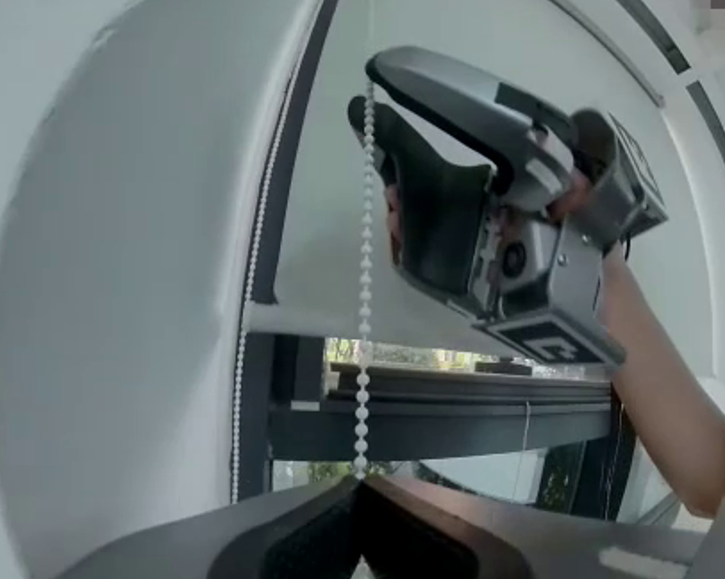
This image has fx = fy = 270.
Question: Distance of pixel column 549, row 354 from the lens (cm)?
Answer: Close to 12.5 centimeters.

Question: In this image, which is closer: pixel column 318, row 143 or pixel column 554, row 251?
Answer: Pixel column 554, row 251 is closest.

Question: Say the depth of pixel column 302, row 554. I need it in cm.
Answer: Roughly 5.1 centimeters from the viewpoint.

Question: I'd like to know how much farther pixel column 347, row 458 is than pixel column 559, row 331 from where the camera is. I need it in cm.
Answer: Roughly 17.3 centimeters farther from the camera.

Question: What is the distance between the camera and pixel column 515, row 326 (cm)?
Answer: It's about 11.8 centimeters away.

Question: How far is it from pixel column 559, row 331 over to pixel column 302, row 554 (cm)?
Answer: Close to 12.9 centimeters.

